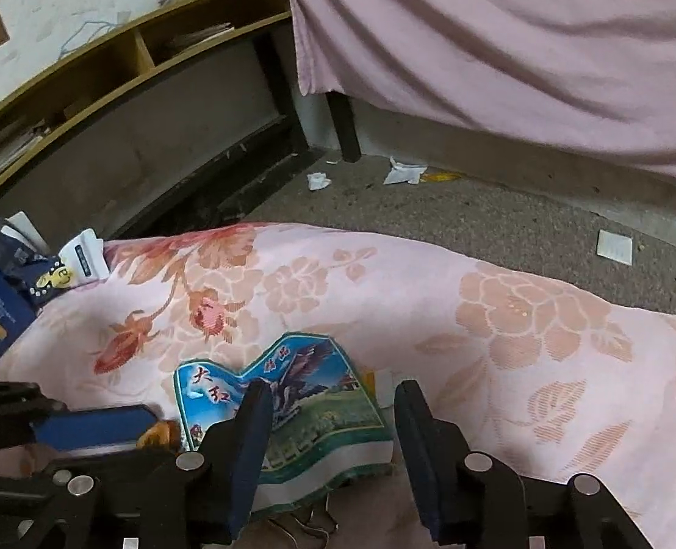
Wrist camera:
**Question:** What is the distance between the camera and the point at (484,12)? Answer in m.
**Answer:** 0.594 m

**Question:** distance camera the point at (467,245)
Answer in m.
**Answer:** 0.858 m

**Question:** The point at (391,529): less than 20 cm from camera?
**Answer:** yes

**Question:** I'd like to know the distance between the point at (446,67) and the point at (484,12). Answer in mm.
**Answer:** 169 mm

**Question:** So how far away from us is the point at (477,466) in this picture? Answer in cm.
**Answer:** 7.1 cm

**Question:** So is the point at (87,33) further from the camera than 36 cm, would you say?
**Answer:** yes

